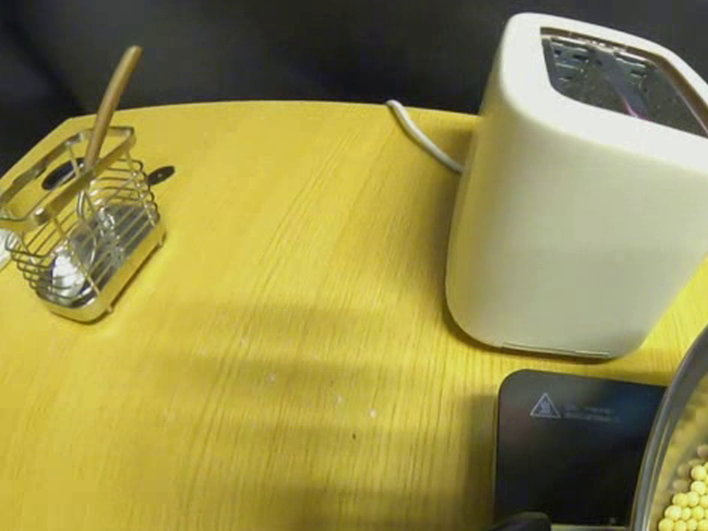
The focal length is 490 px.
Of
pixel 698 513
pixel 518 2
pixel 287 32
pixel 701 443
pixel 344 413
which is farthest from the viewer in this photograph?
pixel 287 32

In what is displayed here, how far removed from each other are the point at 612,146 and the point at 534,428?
142 millimetres

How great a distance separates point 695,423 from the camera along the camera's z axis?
0.466 ft

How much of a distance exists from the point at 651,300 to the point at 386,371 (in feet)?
0.507

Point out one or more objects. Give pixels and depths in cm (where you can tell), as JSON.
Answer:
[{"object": "wire basket", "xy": [80, 221]}, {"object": "black induction cooktop", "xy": [567, 431], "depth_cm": 18.5}, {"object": "white toaster", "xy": [597, 183], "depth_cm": 17.3}, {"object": "round wooden table", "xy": [192, 408], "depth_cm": 25.9}]

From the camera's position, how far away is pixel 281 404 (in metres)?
0.257

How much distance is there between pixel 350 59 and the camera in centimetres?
54.4

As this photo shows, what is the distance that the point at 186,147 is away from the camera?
48.9 centimetres

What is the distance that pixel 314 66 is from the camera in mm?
560

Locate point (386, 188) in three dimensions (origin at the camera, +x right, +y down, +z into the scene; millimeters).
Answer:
(24, -74, 407)

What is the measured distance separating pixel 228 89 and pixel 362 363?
1.636 ft

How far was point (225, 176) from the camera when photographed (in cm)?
43.5

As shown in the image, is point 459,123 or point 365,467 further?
point 459,123

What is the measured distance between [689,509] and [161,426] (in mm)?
271

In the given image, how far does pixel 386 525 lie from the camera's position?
20.0 centimetres

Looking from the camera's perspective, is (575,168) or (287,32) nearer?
(575,168)

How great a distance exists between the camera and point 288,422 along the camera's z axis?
9.77 inches

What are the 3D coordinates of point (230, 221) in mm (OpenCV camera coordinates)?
(-103, -43, 384)
